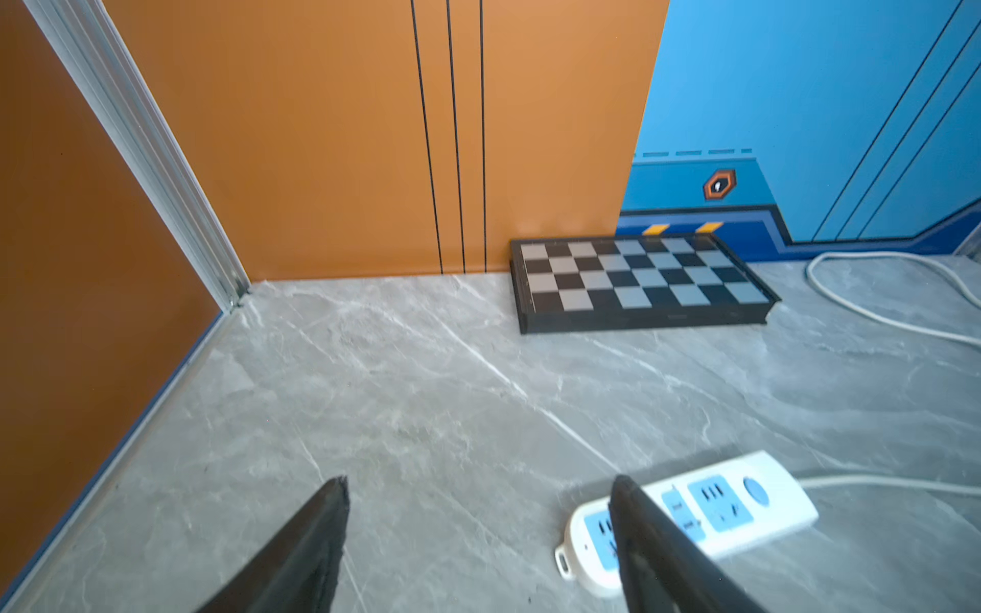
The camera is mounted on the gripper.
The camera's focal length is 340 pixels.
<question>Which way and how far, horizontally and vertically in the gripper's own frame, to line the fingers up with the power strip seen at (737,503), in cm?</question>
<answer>right: 19.8, down: 16.2</answer>
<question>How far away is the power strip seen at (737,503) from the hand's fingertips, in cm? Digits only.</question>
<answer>27.8</answer>
